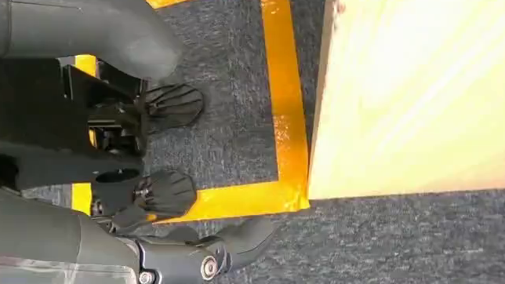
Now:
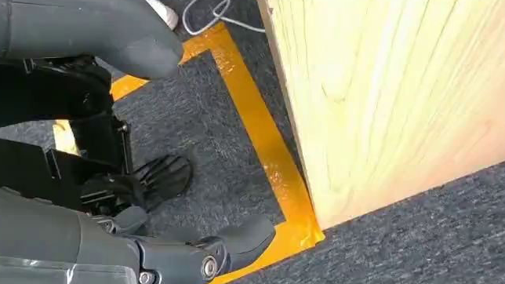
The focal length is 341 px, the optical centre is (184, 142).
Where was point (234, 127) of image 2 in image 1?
[257, 75]
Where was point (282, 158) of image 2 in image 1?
[295, 120]
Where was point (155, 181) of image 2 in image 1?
[165, 107]
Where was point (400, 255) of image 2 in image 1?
[371, 242]
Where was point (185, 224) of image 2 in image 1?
[182, 156]
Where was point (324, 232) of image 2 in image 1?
[310, 202]
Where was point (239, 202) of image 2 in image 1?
[240, 150]
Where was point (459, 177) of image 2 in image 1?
[459, 190]
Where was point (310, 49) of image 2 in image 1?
[363, 68]
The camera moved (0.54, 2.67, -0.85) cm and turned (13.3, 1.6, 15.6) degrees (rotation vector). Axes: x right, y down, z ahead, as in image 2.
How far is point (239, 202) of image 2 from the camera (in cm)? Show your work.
In image 1: (240, 150)
Lens distortion: small
Corrected for the turn = (240, 150) rotated by (-13.3, -1.6, -15.6) degrees = (243, 215)
Parallax in y = 215 - 202 = 13 px
Pixels from centre = 215 - 142 = 73 px
Depth = (focal length * move down - pixels from centre * move ahead) / parallax = (341 * 2.67 - 73 * (-0.85)) / 13 = (910.47 - (-62.05)) / 13 = 972.52 / 13 = 74.8 cm
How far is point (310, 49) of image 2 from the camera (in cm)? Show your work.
In image 1: (363, 68)
Lens distortion: small
Corrected for the turn = (363, 68) rotated by (-13.3, -1.6, -15.6) degrees = (330, 106)
Parallax in y = 106 - 49 = 57 px
Pixels from centre = 106 - 142 = -36 px
Depth = (focal length * move down - pixels from centre * move ahead) / parallax = (341 * 2.67 - (-36) * (-0.85)) / 57 = (910.47 - 30.6) / 57 = 879.87 / 57 = 15.4 cm
